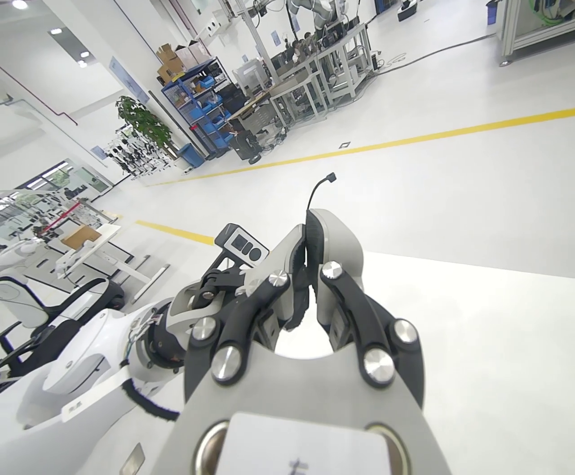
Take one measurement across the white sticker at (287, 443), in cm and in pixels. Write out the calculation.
Actual size ~ 3.4 cm
Endpoints: (224, 443), (385, 443)
Size in pixels = 385 - 224 = 161 px
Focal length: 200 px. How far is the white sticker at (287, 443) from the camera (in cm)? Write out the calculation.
Depth = focal length * actual size / size in pixels = 200 * 3.4 / 161 = 4.2 cm
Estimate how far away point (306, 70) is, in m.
3.356
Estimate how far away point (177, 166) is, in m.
5.233
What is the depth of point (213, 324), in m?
0.069
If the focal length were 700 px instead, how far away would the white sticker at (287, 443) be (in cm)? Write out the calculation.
Depth = focal length * actual size / size in pixels = 700 * 3.4 / 161 = 14.8 cm
